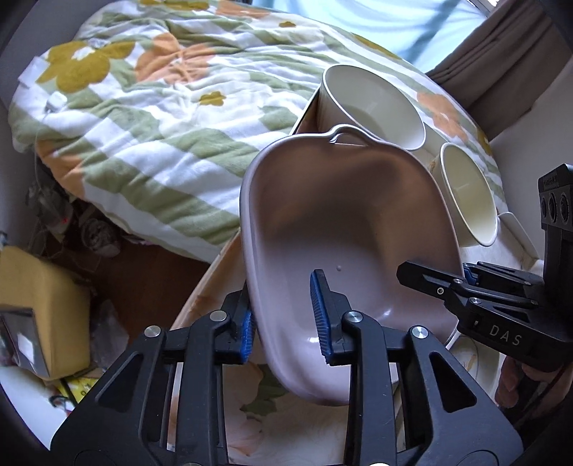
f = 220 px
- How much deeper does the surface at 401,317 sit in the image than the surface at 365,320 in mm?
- 79 millimeters.
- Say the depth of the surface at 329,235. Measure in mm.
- 168 millimeters.
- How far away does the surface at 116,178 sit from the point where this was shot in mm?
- 326 millimeters.
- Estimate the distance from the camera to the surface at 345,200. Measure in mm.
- 170 millimeters.
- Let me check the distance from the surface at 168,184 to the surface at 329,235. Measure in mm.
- 311 millimeters.
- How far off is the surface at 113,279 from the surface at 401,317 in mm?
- 948 millimeters.
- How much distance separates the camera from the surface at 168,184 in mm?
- 349 millimeters.
